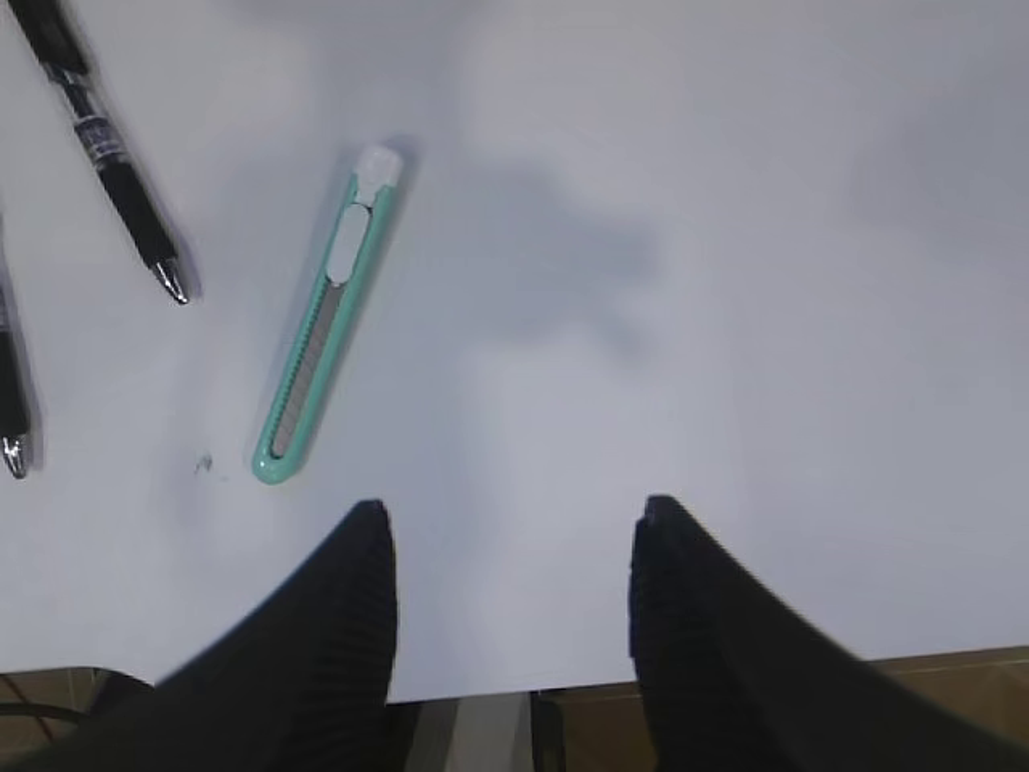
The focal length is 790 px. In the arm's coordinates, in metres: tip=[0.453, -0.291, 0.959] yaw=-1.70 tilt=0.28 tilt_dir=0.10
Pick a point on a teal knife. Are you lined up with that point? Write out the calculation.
Teal knife: pixel (325, 314)
Spot straight below the gripper: (532, 355)
Gap right in the image ≈ -0.075 m
Gap up in the image ≈ 0.016 m
Image right, in the arm's axes = (cos(yaw), sin(yaw)) = (cos(-1.70), sin(-1.70)) = (-0.129, -0.992)
Image up, in the arm's axes = (-sin(yaw), cos(yaw)) = (0.992, -0.129)
Move = gap right × image right + gap up × image up = -0.075 × (-0.129, -0.992) + 0.016 × (0.992, -0.129) = (0.026, 0.072) m
New position = tip + move = (0.453, -0.291) + (0.026, 0.072) = (0.479, -0.219) m
Length of the move = √(0.026² + 0.072²) = 0.077 m
Lined up (within 0.02 m)? 0.077 ≥ 0.02, so no
